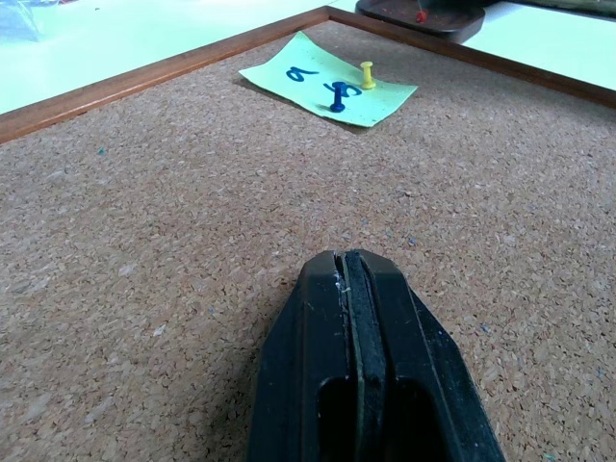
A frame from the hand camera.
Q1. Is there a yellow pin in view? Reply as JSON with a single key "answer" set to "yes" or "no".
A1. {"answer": "yes"}

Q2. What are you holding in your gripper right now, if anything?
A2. I am not holding anything; my gripper's jaws look closed together with no object between them.

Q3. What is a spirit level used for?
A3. A spirit level is used to check whether a surface is perfectly horizontal or vertical.

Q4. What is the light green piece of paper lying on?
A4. The light green paper is lying on a cork board with a wooden frame.

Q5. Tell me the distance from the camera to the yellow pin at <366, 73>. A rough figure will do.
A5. 198mm

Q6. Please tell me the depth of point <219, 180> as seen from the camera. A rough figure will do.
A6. 140mm

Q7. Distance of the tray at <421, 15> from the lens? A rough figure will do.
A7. 287mm

